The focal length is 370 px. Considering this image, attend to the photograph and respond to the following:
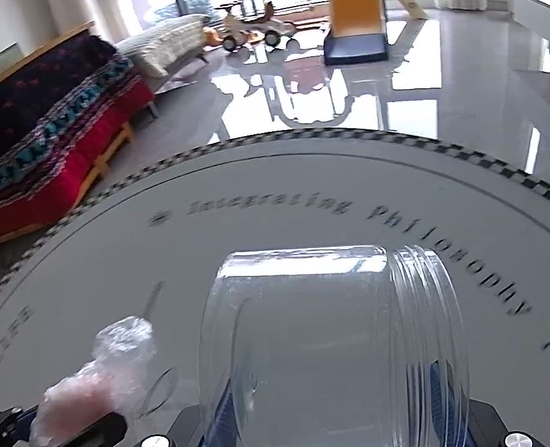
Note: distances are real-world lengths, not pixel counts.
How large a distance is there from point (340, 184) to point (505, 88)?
1.553m

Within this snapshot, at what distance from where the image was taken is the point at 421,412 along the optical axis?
75 mm

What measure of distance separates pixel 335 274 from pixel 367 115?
4.665 ft

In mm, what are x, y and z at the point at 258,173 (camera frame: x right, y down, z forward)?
(-18, -53, 390)

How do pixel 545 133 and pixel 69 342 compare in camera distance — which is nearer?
pixel 69 342

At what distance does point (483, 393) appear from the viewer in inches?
6.50

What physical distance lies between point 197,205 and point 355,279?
308mm

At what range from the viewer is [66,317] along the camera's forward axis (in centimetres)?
31.5

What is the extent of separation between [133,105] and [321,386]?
1902 millimetres

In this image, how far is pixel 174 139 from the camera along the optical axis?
1675 millimetres

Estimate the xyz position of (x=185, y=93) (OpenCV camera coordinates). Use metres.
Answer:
(-0.577, -0.821, 2.195)

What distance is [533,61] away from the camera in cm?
160.8

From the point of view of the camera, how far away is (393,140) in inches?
14.67

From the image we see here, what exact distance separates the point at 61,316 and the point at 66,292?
0.031 meters

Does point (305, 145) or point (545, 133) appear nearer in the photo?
point (305, 145)

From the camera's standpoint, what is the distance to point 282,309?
8.9 centimetres

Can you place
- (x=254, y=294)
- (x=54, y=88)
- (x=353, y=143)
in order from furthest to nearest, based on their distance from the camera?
(x=54, y=88), (x=353, y=143), (x=254, y=294)

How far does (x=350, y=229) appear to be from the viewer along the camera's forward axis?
11.43 inches

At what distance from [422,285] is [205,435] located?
67mm

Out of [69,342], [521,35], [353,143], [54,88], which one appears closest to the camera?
[69,342]

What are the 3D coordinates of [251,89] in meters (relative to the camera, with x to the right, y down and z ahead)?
(-0.149, -0.729, 1.937)

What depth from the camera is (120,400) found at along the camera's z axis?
17.5cm
